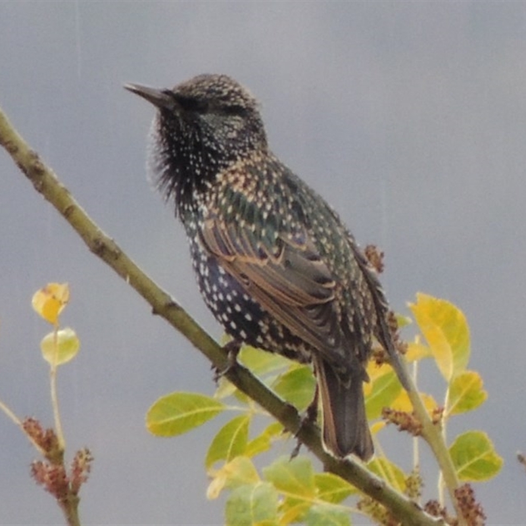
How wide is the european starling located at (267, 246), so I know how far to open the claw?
Probably around 2.7 inches.
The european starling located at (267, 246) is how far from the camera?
I'd say 27.7 inches.
